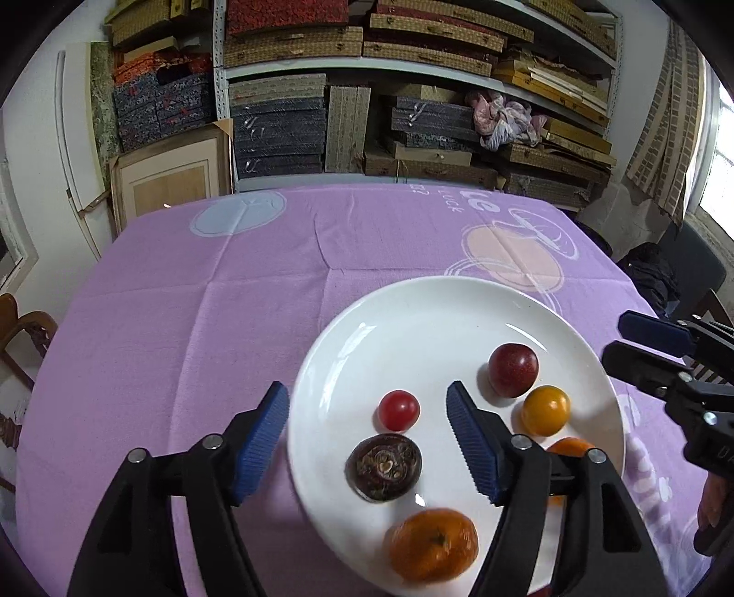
Relative to the purple printed cloth at (x=210, y=301), is steering to the right a move away from or toward it?
[a] away from
[b] toward
Answer:
a
Relative to the purple printed cloth at (x=210, y=301), is steering to the left a move toward or away from it?
[a] toward
[b] away from
Answer:
a
